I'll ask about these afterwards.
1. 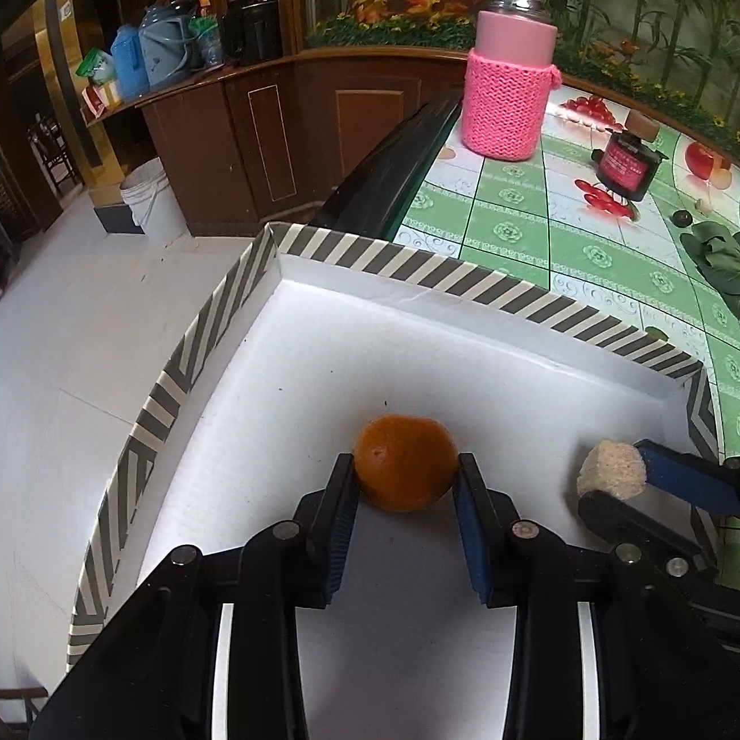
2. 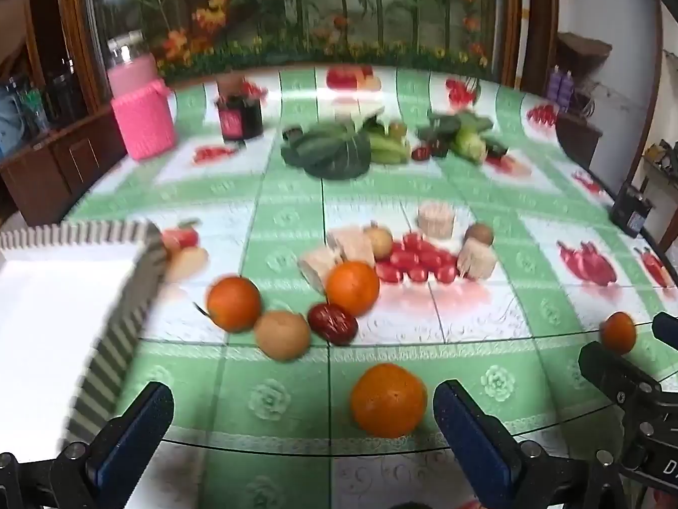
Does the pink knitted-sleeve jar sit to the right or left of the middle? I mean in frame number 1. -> right
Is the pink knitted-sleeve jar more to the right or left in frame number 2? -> left
